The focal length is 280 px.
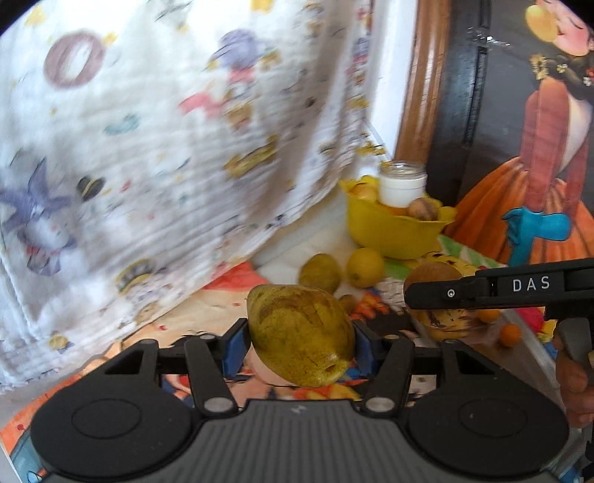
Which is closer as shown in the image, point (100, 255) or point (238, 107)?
point (100, 255)

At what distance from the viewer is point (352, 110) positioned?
15.54 inches

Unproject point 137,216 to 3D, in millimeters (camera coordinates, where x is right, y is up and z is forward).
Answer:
(-104, 26, 155)

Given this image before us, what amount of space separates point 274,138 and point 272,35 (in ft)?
0.323

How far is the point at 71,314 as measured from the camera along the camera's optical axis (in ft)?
0.424

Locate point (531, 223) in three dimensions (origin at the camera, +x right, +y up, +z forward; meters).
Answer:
(0.689, 0.101, 0.598)

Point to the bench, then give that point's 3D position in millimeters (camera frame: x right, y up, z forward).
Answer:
(208, 308), at (-102, -58, 294)

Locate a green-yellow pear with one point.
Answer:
(300, 334)

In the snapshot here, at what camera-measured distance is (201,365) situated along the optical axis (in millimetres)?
78

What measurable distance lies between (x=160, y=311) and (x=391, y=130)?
56.1 cm

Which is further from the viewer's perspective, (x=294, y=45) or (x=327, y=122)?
(x=327, y=122)

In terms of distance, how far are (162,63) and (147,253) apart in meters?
0.128

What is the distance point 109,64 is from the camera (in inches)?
3.68

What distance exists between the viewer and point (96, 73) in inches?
3.55

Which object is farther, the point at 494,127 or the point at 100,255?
the point at 494,127

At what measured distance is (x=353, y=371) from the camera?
0.838 feet

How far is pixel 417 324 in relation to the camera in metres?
0.313

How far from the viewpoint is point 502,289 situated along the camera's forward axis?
10.8cm

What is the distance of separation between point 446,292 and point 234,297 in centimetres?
24.2
